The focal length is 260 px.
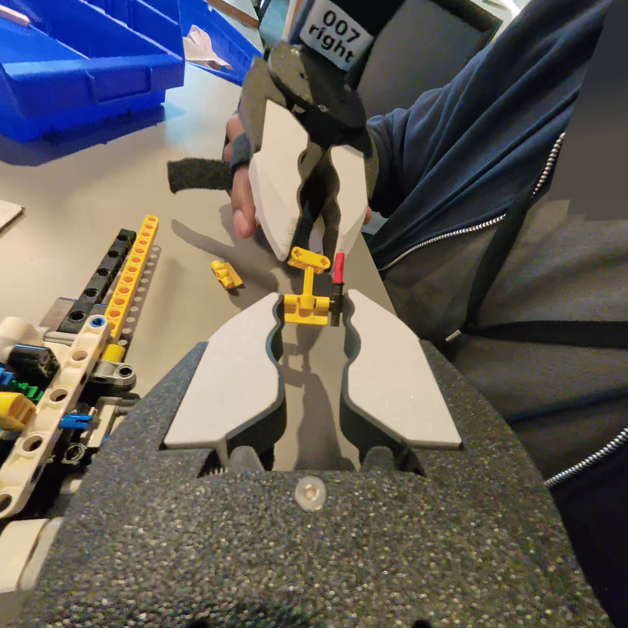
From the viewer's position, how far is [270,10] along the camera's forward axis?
5.735ft

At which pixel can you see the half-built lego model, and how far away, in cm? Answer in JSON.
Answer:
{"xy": [78, 357], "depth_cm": 10.8}

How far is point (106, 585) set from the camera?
3.9cm

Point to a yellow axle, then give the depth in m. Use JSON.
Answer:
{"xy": [308, 280], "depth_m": 0.142}

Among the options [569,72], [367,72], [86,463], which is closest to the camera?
[86,463]

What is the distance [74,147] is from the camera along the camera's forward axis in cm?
22.4

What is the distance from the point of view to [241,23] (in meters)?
1.212

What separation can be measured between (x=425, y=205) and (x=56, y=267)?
1.021 feet

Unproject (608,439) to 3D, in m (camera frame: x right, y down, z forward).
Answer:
(0.168, 0.071, 0.150)

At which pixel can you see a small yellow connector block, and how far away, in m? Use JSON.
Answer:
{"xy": [305, 309], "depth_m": 0.139}

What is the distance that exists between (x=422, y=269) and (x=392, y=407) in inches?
8.65

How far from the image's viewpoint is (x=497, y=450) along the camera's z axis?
0.060 meters

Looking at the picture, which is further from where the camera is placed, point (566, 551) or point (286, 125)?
point (286, 125)

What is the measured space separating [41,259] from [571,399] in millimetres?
335

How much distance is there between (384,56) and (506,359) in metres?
0.721

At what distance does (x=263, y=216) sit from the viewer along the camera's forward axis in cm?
13.6

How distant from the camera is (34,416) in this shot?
9.0 cm

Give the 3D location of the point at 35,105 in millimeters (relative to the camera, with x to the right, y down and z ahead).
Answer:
(-194, -145, 183)

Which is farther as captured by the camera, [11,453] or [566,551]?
[11,453]

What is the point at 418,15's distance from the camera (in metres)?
0.533
